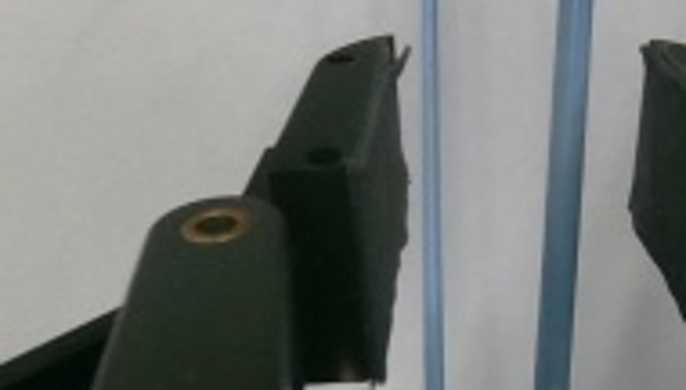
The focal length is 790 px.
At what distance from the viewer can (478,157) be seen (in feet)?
0.713

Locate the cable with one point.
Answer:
[561, 196]

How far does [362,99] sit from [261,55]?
13.5cm

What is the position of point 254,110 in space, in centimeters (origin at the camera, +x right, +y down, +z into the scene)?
(-2.3, -2.3, 22.3)

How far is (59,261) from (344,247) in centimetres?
13.7

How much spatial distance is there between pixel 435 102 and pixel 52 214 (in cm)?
10.4

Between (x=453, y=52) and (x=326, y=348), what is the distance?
0.154m

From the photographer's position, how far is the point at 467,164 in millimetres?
217

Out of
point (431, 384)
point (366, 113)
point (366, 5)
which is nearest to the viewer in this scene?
point (366, 113)

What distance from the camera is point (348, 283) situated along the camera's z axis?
0.089 metres

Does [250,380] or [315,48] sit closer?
[250,380]

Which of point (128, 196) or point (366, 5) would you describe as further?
point (366, 5)

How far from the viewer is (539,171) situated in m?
0.216

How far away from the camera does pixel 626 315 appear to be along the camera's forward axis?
0.200 m

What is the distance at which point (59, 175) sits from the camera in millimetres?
215

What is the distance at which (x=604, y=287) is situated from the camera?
20.3 centimetres

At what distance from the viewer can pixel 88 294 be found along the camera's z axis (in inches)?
8.00

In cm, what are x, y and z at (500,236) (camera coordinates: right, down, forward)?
(4.3, 1.1, 20.8)
